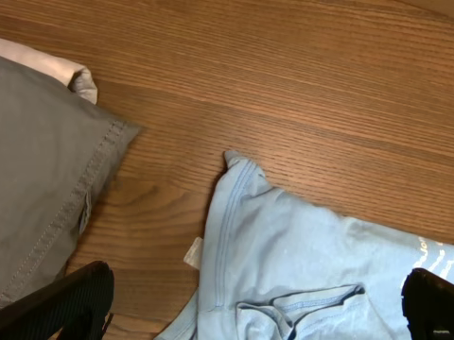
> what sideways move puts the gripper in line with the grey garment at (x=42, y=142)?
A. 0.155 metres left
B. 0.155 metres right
A
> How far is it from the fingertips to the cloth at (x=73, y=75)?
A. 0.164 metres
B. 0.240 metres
B
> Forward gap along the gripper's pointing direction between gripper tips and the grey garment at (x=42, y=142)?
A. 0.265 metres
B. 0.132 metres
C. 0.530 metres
B
